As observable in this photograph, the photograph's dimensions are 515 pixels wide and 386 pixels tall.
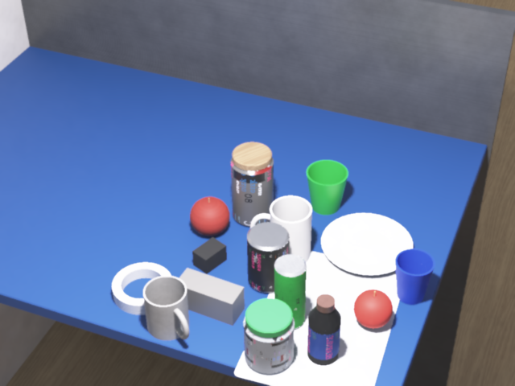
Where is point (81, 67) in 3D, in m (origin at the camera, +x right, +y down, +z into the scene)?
(-0.430, -0.308, 2.230)

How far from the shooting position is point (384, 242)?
172.3 centimetres

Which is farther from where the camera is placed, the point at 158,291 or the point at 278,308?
the point at 158,291

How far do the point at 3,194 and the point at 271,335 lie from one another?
0.721 m

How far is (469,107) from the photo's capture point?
6.330ft

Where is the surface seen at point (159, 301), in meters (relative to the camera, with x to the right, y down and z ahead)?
(-0.169, 0.189, 1.580)

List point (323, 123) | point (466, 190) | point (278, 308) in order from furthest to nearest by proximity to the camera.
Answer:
point (323, 123) > point (466, 190) > point (278, 308)

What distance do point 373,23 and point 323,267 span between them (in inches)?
21.62

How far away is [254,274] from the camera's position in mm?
1606

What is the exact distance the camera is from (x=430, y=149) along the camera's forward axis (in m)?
1.959

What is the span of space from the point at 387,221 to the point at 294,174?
0.242m

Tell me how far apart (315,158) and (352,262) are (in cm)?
33.4

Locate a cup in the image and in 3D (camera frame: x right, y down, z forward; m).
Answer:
(413, 274), at (0.264, 0.138, 1.547)

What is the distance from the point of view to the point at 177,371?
263.2 cm

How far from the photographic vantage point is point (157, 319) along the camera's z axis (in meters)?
1.516

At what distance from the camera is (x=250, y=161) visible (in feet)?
5.513

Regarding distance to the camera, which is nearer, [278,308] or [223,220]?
[278,308]

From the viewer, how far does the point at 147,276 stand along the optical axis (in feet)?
5.443

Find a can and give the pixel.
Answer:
(291,285)
